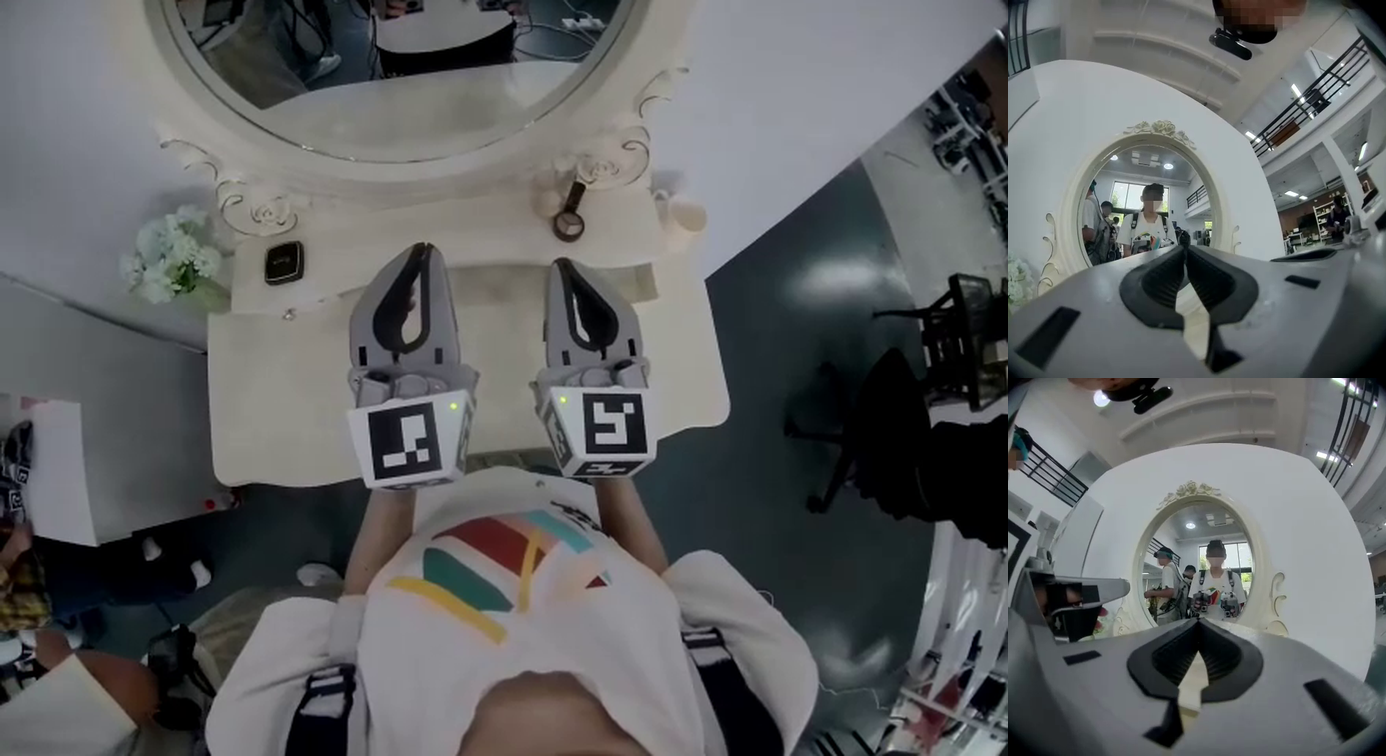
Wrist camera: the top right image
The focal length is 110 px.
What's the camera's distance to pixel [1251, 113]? 392.7 cm
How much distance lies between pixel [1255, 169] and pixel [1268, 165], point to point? 243.3 cm
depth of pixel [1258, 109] 374.1 cm
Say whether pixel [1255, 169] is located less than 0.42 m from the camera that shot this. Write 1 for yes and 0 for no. 0
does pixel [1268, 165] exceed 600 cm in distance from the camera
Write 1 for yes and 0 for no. 0
